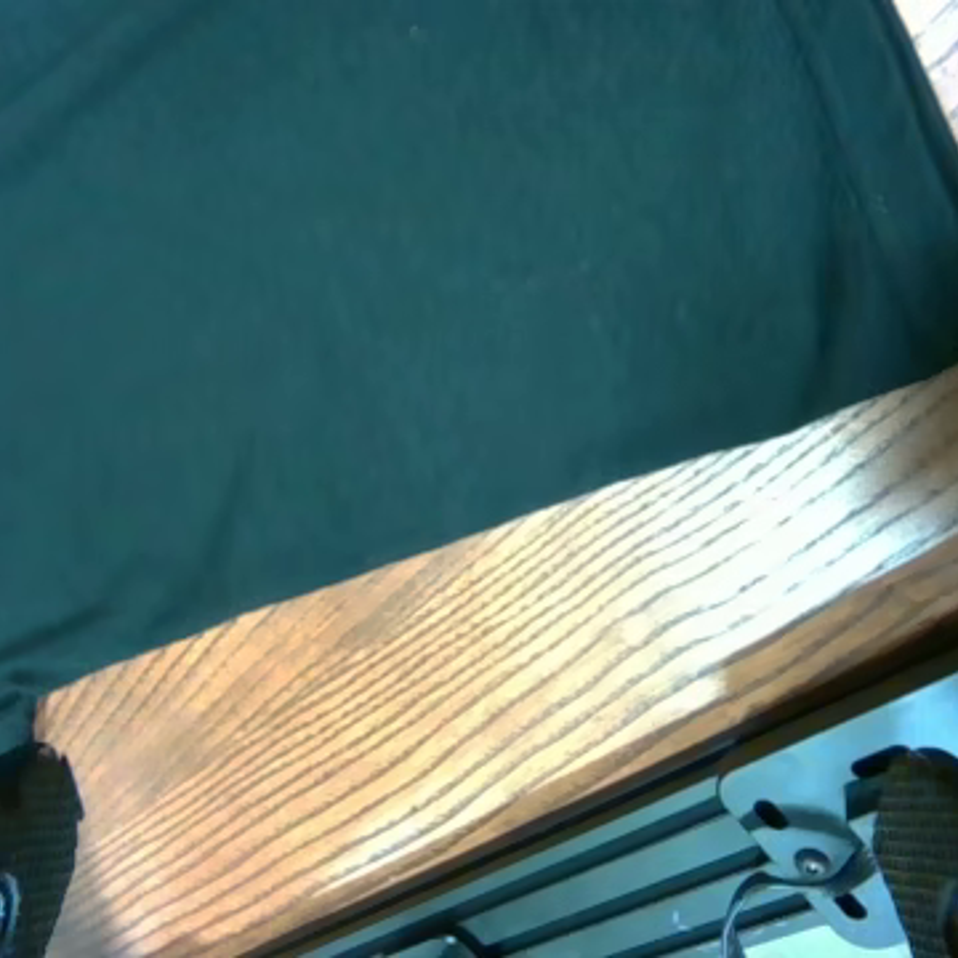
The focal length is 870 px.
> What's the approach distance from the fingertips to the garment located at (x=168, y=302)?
approximately 200 millimetres
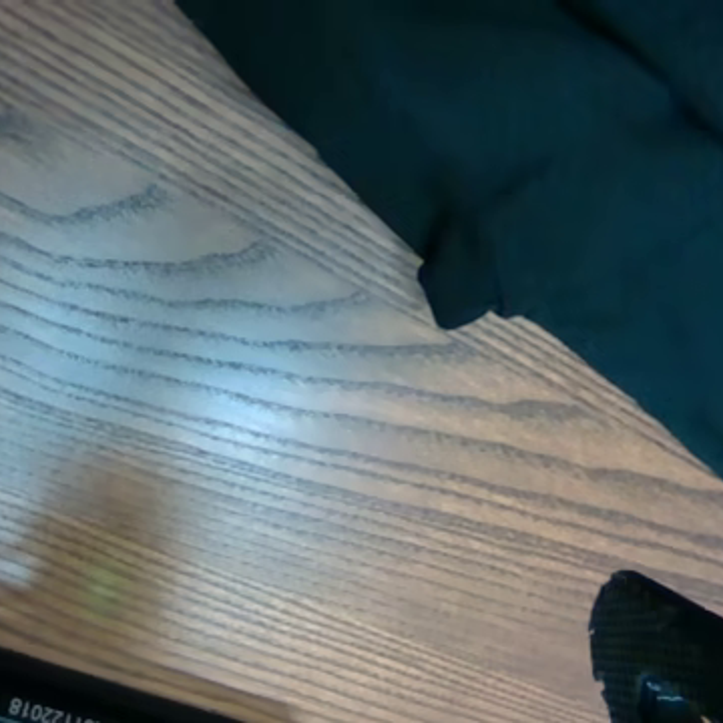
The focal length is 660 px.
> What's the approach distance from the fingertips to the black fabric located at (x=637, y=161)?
approximately 99 millimetres
